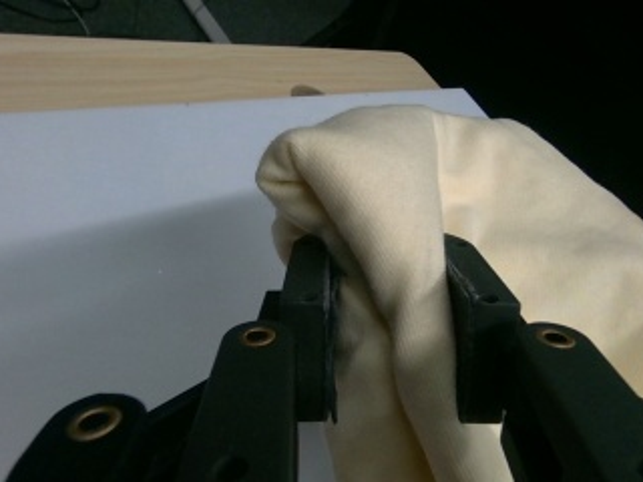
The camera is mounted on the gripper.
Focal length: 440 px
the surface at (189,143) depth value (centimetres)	31.3
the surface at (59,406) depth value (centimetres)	19.3
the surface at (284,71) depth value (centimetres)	45.2
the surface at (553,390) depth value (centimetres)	5.7
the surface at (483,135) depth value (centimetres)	17.0
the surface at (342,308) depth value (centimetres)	9.7
